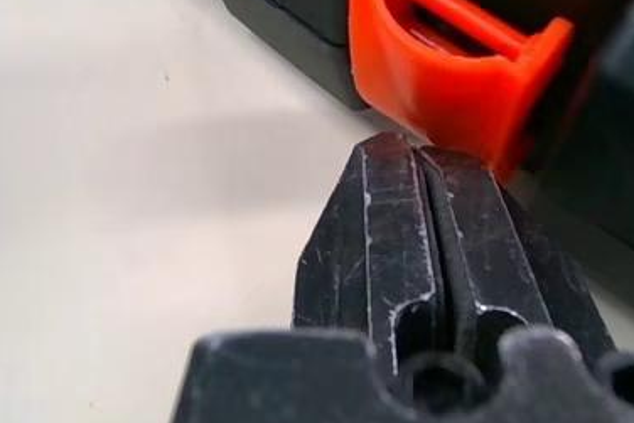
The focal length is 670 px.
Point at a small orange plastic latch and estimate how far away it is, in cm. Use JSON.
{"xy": [445, 68], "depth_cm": 8.1}
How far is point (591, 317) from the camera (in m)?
0.064
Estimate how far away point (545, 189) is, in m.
0.091
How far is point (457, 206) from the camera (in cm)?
7.8
